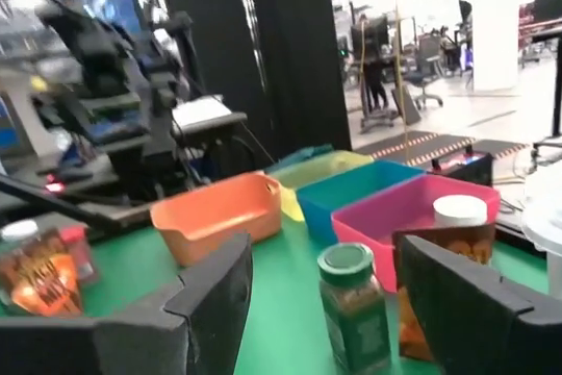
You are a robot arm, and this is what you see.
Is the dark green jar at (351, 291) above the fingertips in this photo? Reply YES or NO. NO.
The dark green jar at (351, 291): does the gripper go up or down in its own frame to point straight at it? To aim directly at the dark green jar at (351, 291), the end effector must shift, in its own frame, down.
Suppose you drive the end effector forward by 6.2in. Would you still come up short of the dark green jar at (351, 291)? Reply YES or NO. NO
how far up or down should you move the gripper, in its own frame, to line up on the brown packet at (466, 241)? The gripper's vertical error to the brown packet at (466, 241), expressed in its own frame, is 73mm down.
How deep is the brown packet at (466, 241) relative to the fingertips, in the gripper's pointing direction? The remaining forward travel before the fingers are even with the brown packet at (466, 241) is 134mm.
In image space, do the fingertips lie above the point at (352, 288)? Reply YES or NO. YES.
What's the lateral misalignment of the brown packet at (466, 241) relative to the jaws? The left/right displacement of the brown packet at (466, 241) relative to the tool tip is 118mm right.
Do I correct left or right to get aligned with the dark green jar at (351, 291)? The dark green jar at (351, 291) is positioned to the gripper's right.
